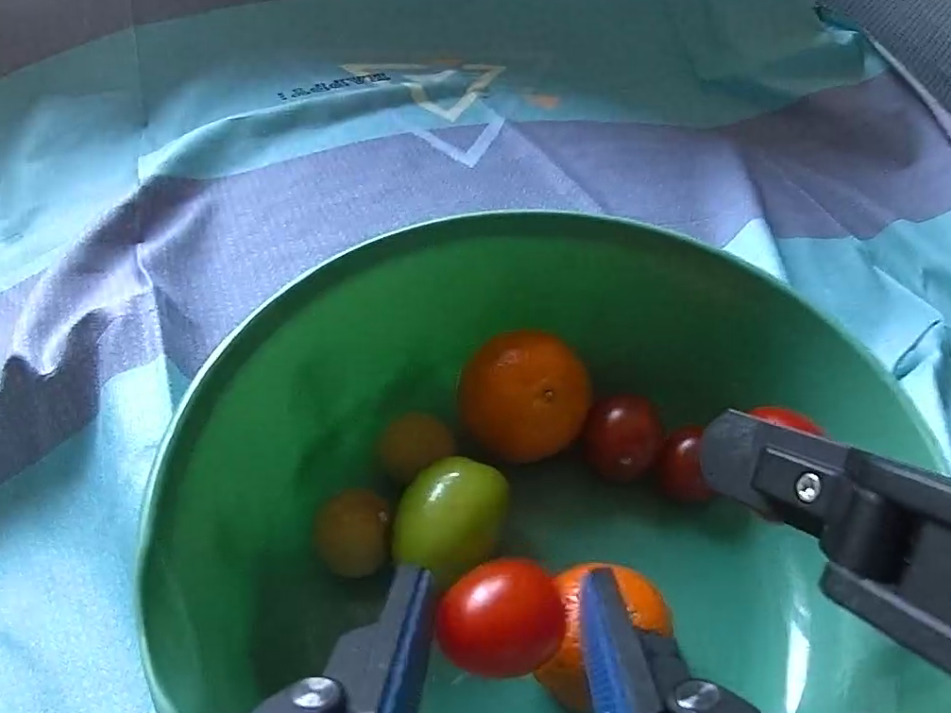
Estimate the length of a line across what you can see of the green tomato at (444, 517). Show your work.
Physical size ≈ 3.1 cm
Endpoints: (402, 496), (498, 543)
Apparent size = sqrt((498 - 402)^2 + (543 - 496)^2) = 107 px
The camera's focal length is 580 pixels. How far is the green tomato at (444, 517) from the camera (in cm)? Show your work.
Distance = focal length * physical size / apparent size = 580 * 3.1 / 107 = 16.8 cm
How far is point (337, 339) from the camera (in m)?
0.163
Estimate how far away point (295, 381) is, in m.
0.155
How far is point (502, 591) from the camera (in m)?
0.109
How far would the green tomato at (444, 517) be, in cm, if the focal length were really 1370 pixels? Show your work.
Distance = focal length * physical size / apparent size = 1370 * 3.1 / 107 = 39.7 cm
